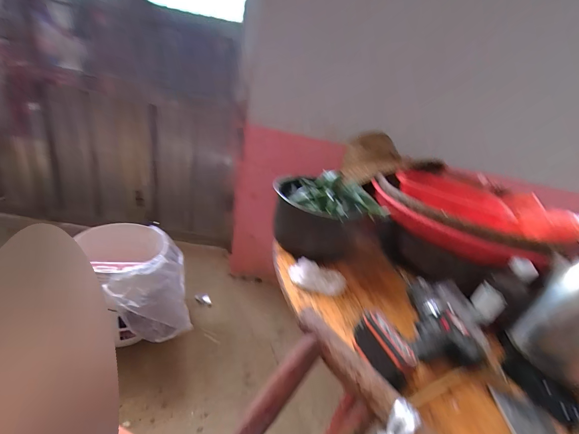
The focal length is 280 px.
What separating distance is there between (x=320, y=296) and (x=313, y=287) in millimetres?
25

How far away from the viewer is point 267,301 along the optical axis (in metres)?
1.540

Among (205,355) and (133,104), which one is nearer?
(205,355)

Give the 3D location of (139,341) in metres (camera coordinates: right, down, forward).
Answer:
(-0.580, 0.482, 1.081)

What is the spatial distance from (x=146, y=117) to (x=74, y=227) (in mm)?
737

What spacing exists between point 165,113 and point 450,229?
1519 millimetres

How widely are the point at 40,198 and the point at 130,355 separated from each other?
3.693 ft

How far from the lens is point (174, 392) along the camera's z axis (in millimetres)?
968

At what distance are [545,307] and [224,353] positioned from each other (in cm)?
102.4

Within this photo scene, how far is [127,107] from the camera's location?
4.946 ft

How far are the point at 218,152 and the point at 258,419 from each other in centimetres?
176.1

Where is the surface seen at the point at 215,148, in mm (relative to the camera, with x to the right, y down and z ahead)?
(-516, -483, 1964)

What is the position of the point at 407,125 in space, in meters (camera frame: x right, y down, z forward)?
(0.430, -0.334, 1.018)

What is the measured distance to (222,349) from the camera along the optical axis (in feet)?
3.707

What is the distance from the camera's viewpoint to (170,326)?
92.2cm

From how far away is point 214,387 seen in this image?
1004mm

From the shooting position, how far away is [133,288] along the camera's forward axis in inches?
34.80

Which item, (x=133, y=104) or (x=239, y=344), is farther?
(x=133, y=104)

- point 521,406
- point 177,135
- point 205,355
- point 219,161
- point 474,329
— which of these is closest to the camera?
point 521,406

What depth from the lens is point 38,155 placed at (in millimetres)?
1613

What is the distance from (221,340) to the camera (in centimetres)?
115.9

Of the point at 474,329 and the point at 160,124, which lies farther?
the point at 160,124

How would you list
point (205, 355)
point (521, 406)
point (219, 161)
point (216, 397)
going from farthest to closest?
point (219, 161) > point (205, 355) > point (216, 397) > point (521, 406)
